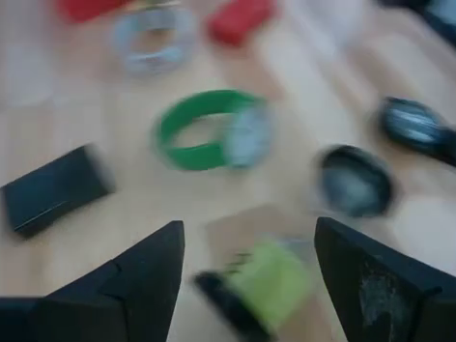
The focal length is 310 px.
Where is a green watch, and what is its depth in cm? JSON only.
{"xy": [239, 149], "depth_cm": 18.1}
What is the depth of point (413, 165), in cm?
19.5
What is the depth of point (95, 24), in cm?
30.2
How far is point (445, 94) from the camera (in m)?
0.22
